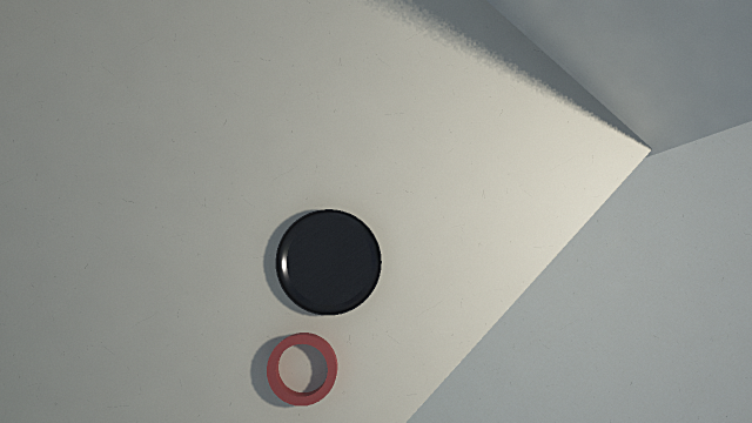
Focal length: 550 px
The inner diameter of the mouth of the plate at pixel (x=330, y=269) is 15.5 cm.
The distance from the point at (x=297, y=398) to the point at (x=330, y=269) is 19.3 cm.
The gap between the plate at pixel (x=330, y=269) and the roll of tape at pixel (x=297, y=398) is 3.1 cm.
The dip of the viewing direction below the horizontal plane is 86°.
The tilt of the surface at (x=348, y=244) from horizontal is 0°.
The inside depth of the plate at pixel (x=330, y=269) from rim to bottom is 1.4 cm.
